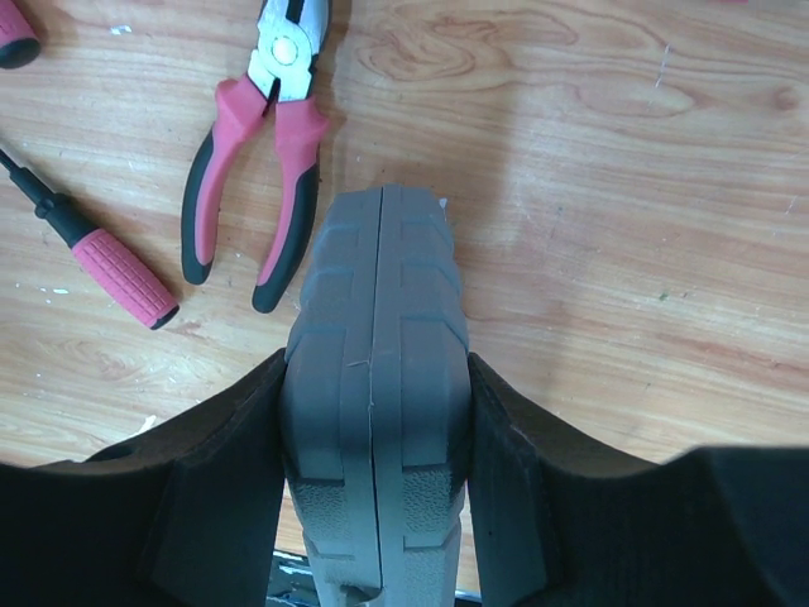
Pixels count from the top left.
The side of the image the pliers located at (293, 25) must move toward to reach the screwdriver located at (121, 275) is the left.
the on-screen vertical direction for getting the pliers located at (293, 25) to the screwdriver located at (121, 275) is down
